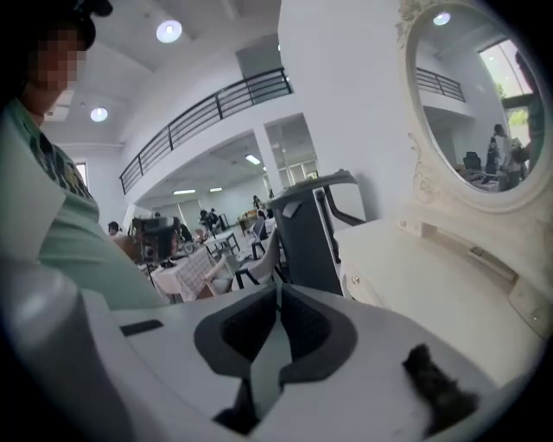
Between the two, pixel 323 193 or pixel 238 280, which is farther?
pixel 238 280

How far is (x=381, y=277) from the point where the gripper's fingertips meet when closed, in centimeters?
40.6

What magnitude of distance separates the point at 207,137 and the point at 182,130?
96.8 cm

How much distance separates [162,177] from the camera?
2.576m

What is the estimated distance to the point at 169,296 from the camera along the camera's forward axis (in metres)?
1.242

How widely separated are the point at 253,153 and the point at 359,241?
13.514 feet

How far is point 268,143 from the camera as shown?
2.256m

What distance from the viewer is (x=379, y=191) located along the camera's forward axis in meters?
0.752

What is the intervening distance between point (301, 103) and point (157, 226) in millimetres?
2633

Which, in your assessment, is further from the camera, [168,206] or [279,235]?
[168,206]

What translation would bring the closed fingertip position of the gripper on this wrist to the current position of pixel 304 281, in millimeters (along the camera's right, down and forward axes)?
(210, 438, 859)

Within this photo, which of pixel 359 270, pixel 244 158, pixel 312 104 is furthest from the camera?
pixel 244 158

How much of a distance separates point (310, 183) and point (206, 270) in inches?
64.78

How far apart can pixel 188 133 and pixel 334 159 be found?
328.0cm

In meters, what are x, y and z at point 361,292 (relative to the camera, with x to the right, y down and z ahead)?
(0.315, 0.276, 0.411)

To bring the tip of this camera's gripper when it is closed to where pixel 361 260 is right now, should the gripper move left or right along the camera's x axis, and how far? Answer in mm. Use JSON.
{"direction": "right", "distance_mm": 314}

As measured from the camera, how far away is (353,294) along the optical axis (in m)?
0.512

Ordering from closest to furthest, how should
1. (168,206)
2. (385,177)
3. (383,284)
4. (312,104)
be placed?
(383,284), (385,177), (312,104), (168,206)

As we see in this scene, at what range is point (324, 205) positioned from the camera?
819mm

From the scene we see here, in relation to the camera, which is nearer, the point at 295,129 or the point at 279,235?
the point at 279,235

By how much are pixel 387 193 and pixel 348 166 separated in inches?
22.47

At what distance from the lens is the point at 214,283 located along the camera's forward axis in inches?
45.45

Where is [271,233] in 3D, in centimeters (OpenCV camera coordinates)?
(-5.5, 10.4, 99.0)

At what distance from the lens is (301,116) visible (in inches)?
84.10

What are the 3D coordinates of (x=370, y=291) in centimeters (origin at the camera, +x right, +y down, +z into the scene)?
(29.2, 22.8, 33.6)

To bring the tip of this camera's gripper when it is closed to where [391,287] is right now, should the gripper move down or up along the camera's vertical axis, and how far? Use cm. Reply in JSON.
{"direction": "down", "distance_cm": 13.7}

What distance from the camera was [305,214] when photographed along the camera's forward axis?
84.3 centimetres
